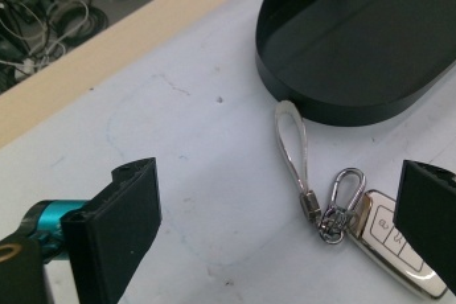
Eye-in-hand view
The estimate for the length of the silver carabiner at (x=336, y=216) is 56 millimeters.
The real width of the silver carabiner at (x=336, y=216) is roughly 17 millimeters.
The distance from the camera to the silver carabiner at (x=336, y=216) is 190 millimeters.
